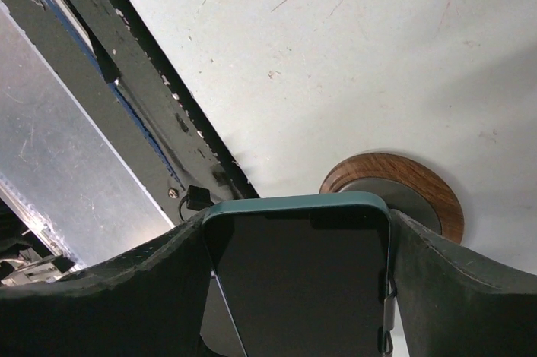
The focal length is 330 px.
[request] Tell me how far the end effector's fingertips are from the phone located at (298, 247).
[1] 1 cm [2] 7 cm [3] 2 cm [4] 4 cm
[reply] [3]
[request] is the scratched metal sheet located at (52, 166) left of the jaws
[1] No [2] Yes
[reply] [2]
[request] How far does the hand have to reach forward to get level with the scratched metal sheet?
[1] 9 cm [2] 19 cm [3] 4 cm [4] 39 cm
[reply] [2]
